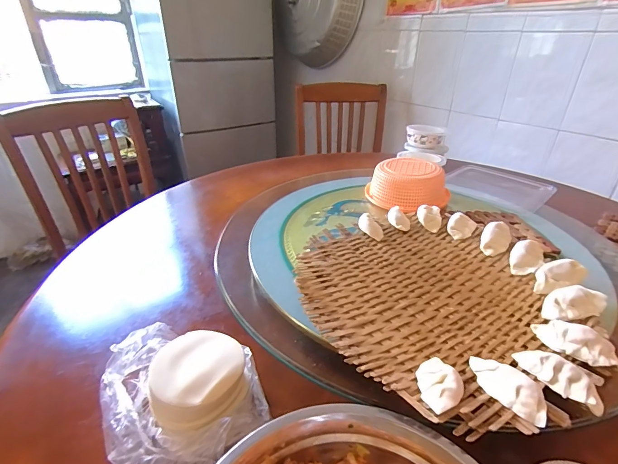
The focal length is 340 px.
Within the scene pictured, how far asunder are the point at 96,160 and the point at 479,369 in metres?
1.42

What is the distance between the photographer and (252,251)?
1.831 feet

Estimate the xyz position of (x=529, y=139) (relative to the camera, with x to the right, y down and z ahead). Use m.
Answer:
(0.798, -0.335, 1.237)

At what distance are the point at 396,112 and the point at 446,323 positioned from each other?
139.2cm

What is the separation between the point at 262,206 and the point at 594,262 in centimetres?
57.8

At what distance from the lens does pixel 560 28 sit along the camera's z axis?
107.6 cm

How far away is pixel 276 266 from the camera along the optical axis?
0.53 metres

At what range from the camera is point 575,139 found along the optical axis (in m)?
1.14

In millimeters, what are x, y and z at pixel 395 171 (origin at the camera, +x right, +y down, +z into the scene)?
(178, -125, 702)

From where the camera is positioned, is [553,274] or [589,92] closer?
[553,274]

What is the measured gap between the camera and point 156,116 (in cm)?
179.4

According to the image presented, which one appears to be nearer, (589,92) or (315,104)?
(589,92)

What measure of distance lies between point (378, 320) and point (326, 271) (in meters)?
0.10

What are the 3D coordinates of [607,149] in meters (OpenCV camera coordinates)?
(0.944, -0.260, 1.082)

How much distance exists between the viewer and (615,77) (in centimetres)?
101.4

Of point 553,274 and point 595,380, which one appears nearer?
point 595,380

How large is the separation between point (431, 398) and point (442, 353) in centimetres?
8.2

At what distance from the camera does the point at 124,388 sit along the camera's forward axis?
1.197 ft

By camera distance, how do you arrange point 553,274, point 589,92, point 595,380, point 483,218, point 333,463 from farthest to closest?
point 589,92 > point 483,218 > point 553,274 > point 595,380 > point 333,463

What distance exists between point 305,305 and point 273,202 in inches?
14.26

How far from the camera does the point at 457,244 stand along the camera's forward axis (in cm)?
55.6

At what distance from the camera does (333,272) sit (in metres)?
0.47

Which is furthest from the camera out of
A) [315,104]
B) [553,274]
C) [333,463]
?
[315,104]
